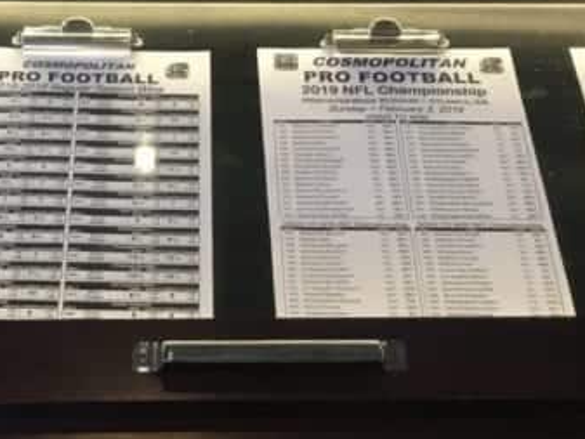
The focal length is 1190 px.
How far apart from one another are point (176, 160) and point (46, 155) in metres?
0.12

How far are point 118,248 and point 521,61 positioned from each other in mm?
464

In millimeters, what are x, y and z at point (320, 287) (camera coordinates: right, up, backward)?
(23, -58, -1016)

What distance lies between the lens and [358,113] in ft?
3.82

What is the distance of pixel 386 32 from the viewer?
4.02 ft

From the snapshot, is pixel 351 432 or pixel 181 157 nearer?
pixel 351 432

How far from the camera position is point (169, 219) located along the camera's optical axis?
1062 mm

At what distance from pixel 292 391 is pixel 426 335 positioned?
117 mm

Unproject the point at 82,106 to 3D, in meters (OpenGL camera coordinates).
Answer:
(-0.20, 0.11, -1.14)

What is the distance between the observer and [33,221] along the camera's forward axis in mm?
1055

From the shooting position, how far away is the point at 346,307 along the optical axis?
1002 millimetres

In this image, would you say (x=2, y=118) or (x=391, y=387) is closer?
(x=391, y=387)

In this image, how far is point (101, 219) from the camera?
1.06m

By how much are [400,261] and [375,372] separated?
0.18 metres

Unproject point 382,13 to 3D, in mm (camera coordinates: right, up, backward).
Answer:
(91, 209, -1247)

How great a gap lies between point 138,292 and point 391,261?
0.22 metres

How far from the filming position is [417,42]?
4.03 ft

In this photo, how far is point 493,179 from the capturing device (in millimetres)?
1125

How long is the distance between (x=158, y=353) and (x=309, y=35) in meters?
0.46

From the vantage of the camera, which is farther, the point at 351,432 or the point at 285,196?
the point at 285,196

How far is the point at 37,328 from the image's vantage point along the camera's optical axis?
0.89 m
